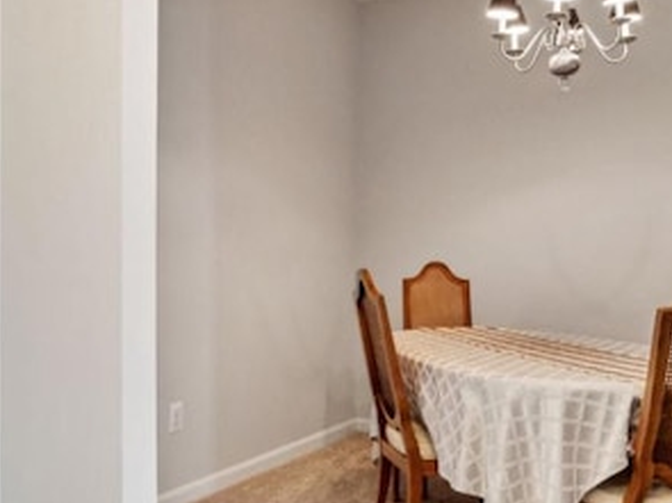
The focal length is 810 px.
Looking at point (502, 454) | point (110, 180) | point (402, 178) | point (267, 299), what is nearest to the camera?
point (110, 180)

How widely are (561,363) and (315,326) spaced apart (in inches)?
76.4

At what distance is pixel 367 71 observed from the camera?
195 inches

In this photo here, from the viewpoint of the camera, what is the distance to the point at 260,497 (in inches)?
137

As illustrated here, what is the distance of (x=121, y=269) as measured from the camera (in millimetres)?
1955

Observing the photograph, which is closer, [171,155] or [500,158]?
[171,155]

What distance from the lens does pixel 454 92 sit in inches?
185

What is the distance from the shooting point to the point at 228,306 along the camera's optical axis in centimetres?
368

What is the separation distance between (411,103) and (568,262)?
1283 mm

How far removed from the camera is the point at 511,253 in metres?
4.57

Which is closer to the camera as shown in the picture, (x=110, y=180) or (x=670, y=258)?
(x=110, y=180)

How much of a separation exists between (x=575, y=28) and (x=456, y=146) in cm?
164

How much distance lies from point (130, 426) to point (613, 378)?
1.36 m

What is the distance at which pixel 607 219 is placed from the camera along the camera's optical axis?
4.33 metres

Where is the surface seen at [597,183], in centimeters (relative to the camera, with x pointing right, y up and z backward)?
(135, 35, -436)

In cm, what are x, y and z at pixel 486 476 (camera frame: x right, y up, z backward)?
(42, -64, -236)

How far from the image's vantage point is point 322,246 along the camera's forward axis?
453 cm

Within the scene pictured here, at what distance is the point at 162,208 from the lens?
327 cm

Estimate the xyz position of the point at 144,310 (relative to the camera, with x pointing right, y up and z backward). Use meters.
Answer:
(-0.49, -0.15, -2.02)

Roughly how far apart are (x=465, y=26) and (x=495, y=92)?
0.42 m

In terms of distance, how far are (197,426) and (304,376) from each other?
3.16 ft

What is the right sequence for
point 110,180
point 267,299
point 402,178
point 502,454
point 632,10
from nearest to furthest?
1. point 110,180
2. point 502,454
3. point 632,10
4. point 267,299
5. point 402,178

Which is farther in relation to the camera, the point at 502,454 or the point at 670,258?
the point at 670,258
